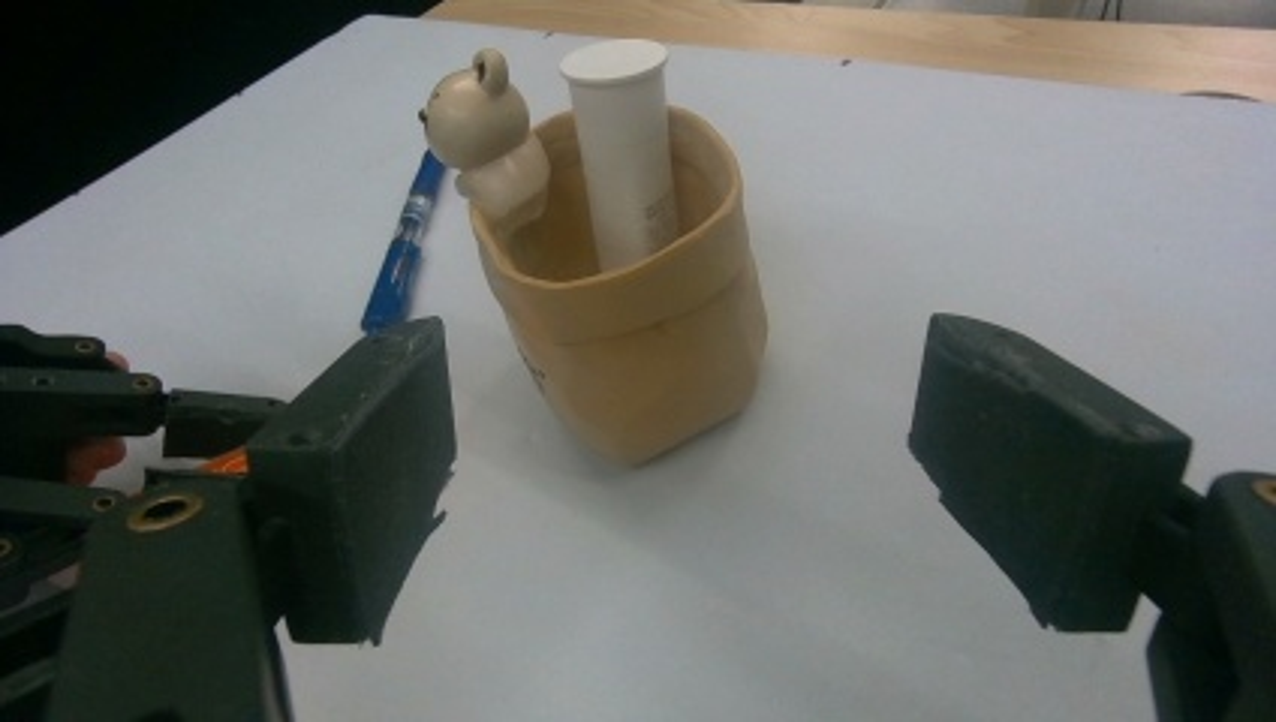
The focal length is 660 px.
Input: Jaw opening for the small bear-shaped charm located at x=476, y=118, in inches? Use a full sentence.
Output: Measured across, the small bear-shaped charm located at x=476, y=118 comes to 0.9 inches.
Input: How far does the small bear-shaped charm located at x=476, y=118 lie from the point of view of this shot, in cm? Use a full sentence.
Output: Along the camera's viewing axis, the small bear-shaped charm located at x=476, y=118 is 15.5 centimetres out.
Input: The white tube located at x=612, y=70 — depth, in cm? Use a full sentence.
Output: The range from the camera to the white tube located at x=612, y=70 is 15.4 centimetres.
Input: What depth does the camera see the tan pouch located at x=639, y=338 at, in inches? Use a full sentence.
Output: The tan pouch located at x=639, y=338 has a depth from the camera of 6.0 inches.
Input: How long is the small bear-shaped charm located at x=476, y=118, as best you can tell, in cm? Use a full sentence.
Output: Judging from the image, the small bear-shaped charm located at x=476, y=118 is about 3.8 centimetres long.
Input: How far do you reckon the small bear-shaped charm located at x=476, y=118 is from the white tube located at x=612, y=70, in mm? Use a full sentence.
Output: The white tube located at x=612, y=70 lies at a distance from the small bear-shaped charm located at x=476, y=118 of about 34 millimetres.
